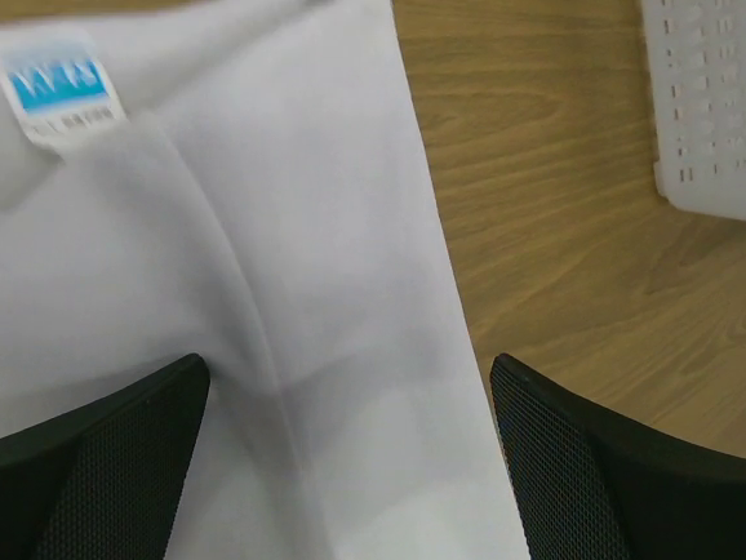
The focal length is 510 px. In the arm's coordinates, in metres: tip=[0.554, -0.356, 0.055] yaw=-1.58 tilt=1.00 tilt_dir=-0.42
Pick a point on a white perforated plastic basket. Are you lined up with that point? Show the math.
White perforated plastic basket: pixel (709, 32)
Going straight down, the gripper lands at: (309, 356)
Offset right in the picture ≈ 0.175 m
Offset up in the picture ≈ 0.139 m
Picture right, in the arm's axes = (cos(yaw), sin(yaw)) = (cos(-1.58), sin(-1.58)) = (-0.009, -1.000)
Picture up, in the arm's axes = (-sin(yaw), cos(yaw)) = (1.000, -0.009)
Move = offset right × picture right + offset up × picture up = 0.175 × (-0.009, -1.000) + 0.139 × (1.000, -0.009) = (0.137, -0.176) m
Target = tip + move = (0.554, -0.356) + (0.137, -0.176) = (0.691, -0.532) m
Distance to move = √(0.137² + (-0.176)²) = 0.223 m
Lined up (within 0.02 m)? 0.223 ≥ 0.02, so no
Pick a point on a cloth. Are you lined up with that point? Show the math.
Cloth: pixel (251, 226)
Going straight down, the gripper lands at: (309, 356)
Offset right in the picture ≈ -0.020 m
Offset up in the picture ≈ 0.042 m
Picture right, in the arm's axes = (cos(yaw), sin(yaw)) = (cos(-1.58), sin(-1.58)) = (-0.009, -1.000)
Picture up, in the arm's axes = (-sin(yaw), cos(yaw)) = (1.000, -0.009)
Move = offset right × picture right + offset up × picture up = -0.020 × (-0.009, -1.000) + 0.042 × (1.000, -0.009) = (0.042, 0.020) m
Target = tip + move = (0.554, -0.356) + (0.042, 0.020) = (0.596, -0.336) m
Distance to move = √(0.042² + 0.020²) = 0.047 m
Lined up (within 0.02 m)? 0.047 ≥ 0.02, so no
